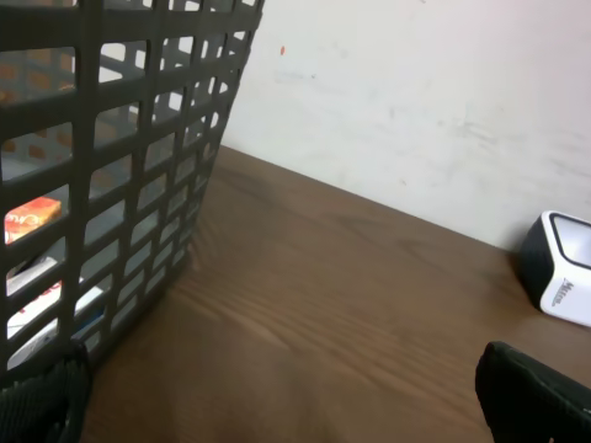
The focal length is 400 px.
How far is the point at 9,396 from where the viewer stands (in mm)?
67

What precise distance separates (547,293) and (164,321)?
419 mm

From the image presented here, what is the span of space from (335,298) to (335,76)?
0.326 m

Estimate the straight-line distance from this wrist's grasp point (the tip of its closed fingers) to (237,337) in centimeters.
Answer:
23.4

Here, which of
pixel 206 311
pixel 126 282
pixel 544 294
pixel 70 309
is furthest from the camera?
pixel 544 294

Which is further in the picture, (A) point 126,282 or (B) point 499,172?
(B) point 499,172

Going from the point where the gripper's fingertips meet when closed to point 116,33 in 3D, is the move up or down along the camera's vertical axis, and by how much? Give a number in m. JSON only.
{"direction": "up", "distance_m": 0.094}

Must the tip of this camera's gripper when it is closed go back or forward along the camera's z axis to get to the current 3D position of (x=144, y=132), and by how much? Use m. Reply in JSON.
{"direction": "forward", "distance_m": 0.081}

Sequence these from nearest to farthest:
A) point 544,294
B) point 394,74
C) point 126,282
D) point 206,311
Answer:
point 126,282, point 206,311, point 544,294, point 394,74

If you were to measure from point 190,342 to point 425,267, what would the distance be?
306 millimetres

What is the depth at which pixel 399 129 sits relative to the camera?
0.570 metres

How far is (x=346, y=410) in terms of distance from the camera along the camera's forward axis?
28.9cm

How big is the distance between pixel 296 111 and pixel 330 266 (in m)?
0.268

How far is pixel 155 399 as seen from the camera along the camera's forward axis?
0.255 meters

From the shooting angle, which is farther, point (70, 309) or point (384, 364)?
point (384, 364)

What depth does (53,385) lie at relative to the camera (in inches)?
3.10

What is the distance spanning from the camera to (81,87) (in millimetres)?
121

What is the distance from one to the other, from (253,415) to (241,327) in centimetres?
7.6

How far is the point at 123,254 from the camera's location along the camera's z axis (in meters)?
0.216

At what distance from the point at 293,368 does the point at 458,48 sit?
442 mm

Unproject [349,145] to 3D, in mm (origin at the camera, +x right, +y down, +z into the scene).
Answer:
(79, -112, 598)

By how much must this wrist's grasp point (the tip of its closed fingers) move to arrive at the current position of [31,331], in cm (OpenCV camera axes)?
(-9.9, 0.9, 5.6)

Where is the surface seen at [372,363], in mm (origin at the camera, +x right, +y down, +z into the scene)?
(64, 118, 335)

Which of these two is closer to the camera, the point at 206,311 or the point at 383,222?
the point at 206,311

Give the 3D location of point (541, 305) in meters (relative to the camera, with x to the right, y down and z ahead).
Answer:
(0.285, 0.098, 0.472)

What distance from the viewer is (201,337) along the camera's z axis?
306 mm

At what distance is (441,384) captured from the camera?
33.7cm
